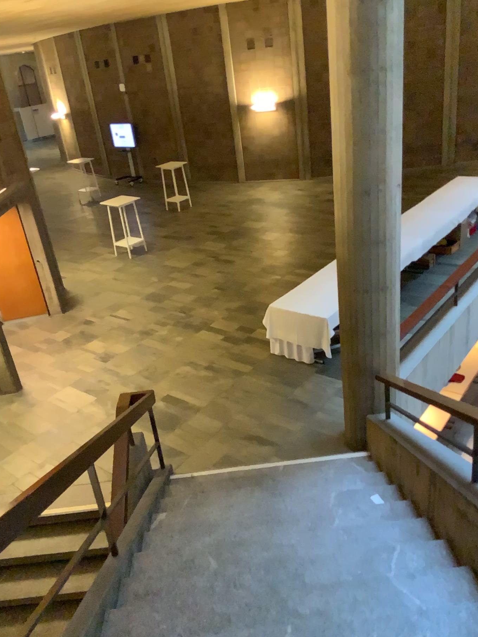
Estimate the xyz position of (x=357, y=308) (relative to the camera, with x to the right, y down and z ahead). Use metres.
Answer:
(1.01, -0.08, 4.74)

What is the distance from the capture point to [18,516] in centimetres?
211

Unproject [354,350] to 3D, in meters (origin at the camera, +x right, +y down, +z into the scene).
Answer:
(1.03, 0.29, 4.93)

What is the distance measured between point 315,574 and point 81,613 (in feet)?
4.03

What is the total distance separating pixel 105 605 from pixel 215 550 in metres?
0.77

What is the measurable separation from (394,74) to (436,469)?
2.73 m

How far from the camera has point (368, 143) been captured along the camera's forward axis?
13.6 ft

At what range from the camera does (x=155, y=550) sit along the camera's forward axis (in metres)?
3.66

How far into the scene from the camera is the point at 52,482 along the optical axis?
2.51 metres

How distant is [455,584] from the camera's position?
2.79 meters

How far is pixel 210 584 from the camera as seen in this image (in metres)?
3.13

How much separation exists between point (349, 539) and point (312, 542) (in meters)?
0.23

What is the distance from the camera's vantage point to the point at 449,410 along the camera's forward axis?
316cm

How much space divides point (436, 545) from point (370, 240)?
231 centimetres

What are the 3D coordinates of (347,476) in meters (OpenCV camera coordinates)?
(0.91, 1.34, 4.70)

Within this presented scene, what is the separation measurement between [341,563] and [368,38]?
11.3 feet

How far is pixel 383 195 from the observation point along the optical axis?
14.2 feet

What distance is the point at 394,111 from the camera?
4083mm
